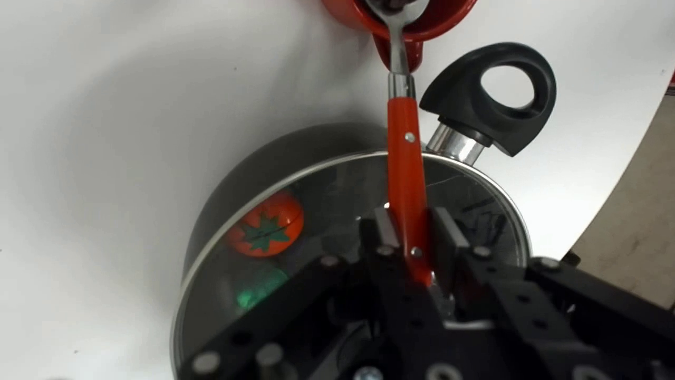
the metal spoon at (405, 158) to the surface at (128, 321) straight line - 28.8 centimeters.
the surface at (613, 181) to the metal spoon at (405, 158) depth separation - 25.0 centimeters.
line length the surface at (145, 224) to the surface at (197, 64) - 12.9 centimeters.
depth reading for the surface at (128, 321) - 32.9 centimeters.
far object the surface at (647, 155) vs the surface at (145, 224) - The surface at (647, 155).
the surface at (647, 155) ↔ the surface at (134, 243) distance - 215.4 centimeters.
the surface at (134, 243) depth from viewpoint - 30.4 centimeters.
